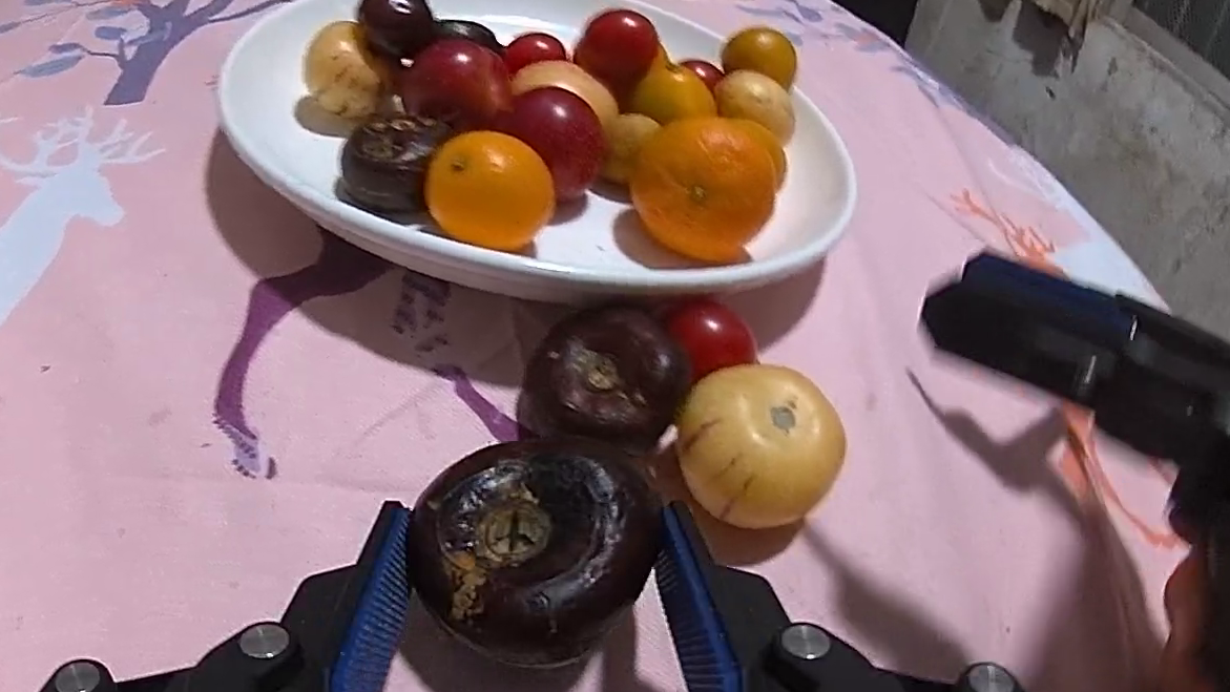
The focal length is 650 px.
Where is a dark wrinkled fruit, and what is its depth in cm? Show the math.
Location: (533, 542)
Endpoints: (409, 553), (657, 553)
Size in the image = 657 - 409 = 248 px
Physical size: about 4.4 cm
Distance from the camera = focal length * physical size / size in the image = 650 * 4.4 / 248 = 11.5 cm
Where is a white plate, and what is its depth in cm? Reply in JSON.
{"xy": [288, 125], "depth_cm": 22.5}
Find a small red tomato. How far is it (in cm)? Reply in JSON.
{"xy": [621, 40], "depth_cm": 22.6}
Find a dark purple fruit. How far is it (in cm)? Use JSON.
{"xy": [398, 21], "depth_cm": 20.8}
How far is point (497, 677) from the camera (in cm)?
12.3
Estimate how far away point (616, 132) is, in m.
0.219
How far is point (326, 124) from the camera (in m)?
0.230
